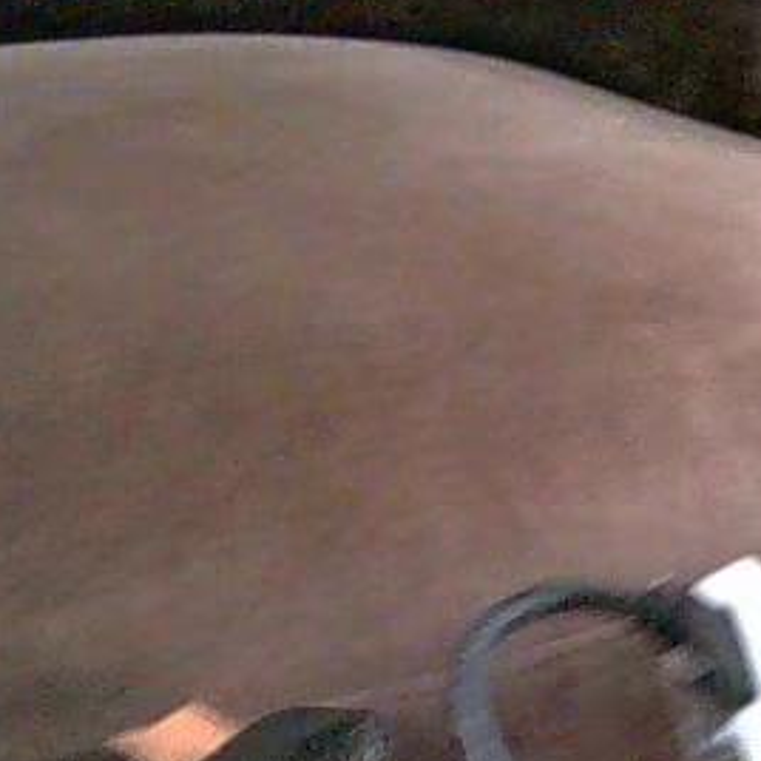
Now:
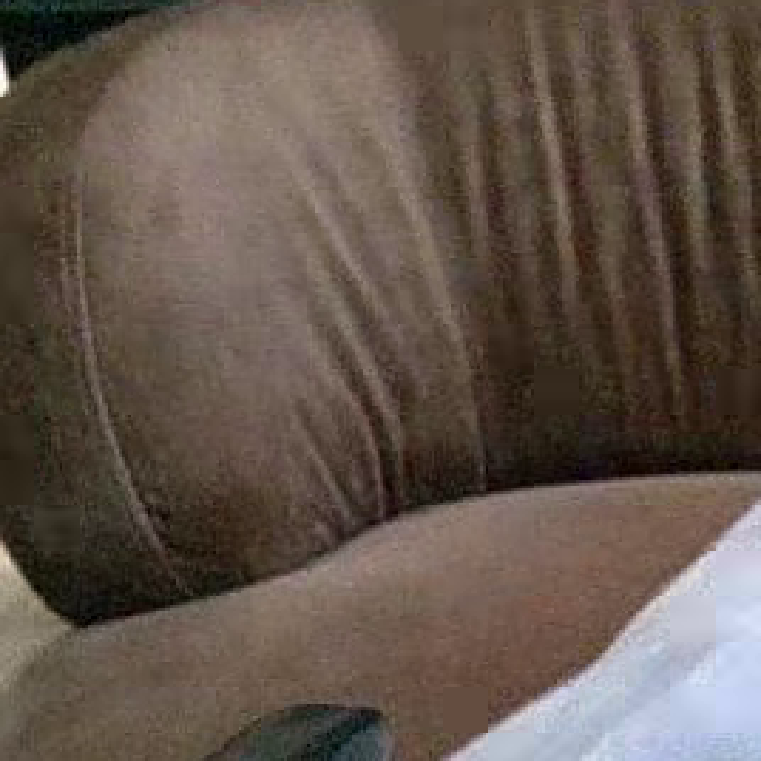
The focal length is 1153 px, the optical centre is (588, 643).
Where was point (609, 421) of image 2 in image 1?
out of view
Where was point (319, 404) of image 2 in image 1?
out of view
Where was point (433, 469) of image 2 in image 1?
out of view
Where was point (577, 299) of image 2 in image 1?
out of view
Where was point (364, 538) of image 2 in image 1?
out of view
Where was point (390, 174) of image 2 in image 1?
out of view
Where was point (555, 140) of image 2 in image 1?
out of view
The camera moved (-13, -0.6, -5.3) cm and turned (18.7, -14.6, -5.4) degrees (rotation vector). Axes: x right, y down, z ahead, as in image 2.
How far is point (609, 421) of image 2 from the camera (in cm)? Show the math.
In image 1: out of view, so can't triangulate
Depth ~ 78.0 cm
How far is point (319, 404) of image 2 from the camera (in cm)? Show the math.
In image 1: out of view, so can't triangulate
Depth ~ 66.4 cm
